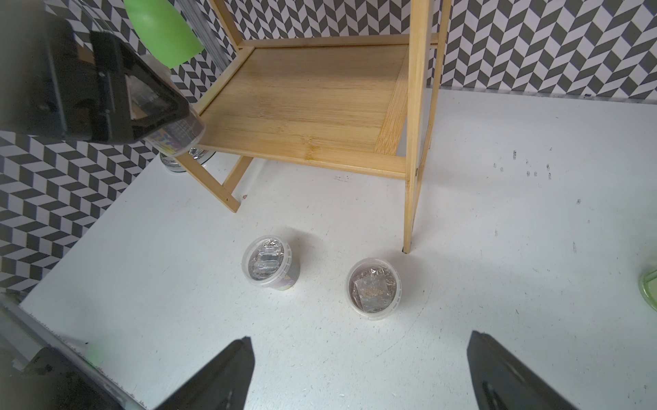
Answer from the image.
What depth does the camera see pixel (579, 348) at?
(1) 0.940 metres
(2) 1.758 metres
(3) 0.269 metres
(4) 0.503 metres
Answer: (3) 0.269 metres
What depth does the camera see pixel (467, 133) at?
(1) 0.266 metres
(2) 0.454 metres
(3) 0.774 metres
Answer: (2) 0.454 metres
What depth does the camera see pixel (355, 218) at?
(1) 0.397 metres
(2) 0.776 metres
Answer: (1) 0.397 metres
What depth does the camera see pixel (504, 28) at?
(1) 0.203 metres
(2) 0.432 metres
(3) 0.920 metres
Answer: (2) 0.432 metres
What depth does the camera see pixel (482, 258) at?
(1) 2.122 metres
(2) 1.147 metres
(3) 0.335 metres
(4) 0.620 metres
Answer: (3) 0.335 metres
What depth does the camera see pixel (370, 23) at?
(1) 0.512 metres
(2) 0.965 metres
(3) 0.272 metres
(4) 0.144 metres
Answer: (1) 0.512 metres
